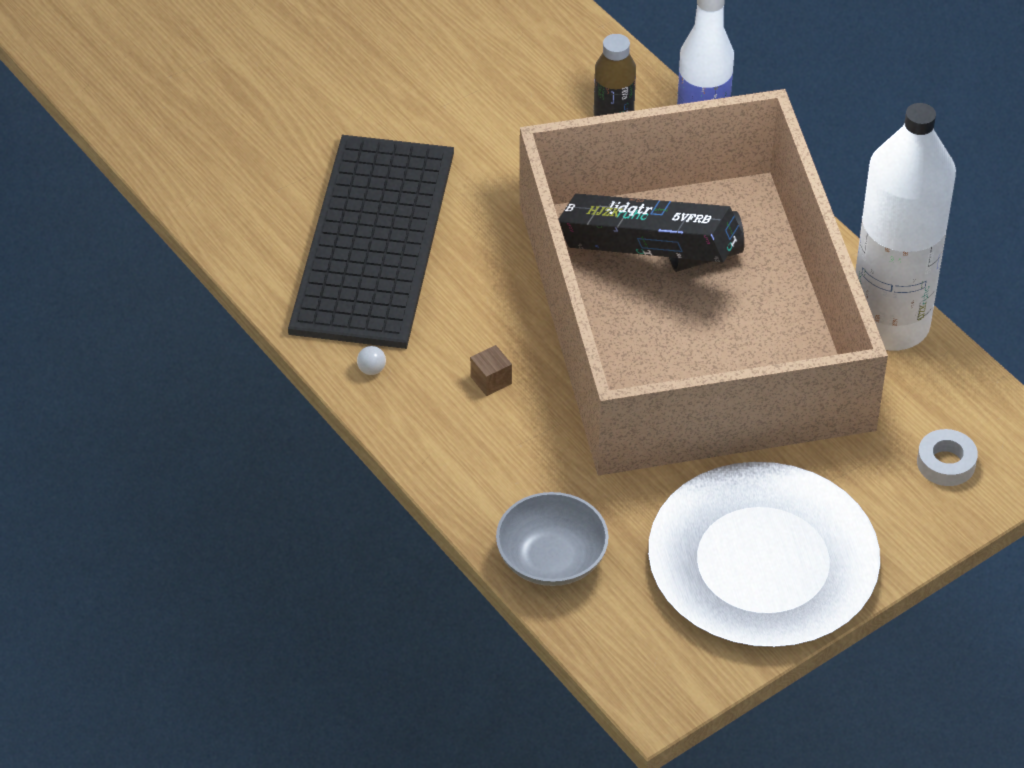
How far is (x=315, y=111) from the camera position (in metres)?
3.325

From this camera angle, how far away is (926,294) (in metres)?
3.032

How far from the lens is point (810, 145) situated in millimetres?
4229

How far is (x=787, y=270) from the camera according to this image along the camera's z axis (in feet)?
10.359

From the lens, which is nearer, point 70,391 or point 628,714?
point 628,714

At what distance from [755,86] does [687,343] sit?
51.18 inches

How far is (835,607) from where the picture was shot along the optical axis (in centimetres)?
284.8

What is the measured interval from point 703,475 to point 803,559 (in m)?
0.139

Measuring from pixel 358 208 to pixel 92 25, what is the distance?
45.9cm

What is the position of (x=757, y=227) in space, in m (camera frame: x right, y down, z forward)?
(0.274, -0.175, 3.200)

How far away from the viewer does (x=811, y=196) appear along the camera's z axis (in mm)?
3084

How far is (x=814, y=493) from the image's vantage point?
2.942m

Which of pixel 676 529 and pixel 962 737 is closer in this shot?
pixel 676 529

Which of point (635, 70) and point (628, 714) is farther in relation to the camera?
point (635, 70)

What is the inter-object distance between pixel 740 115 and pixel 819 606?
61.3 cm

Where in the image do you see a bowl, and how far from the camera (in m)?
(552, 538), 2.915 m

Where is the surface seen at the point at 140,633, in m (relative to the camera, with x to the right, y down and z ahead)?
(-0.474, 0.318, 3.657)

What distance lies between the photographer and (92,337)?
3.984m
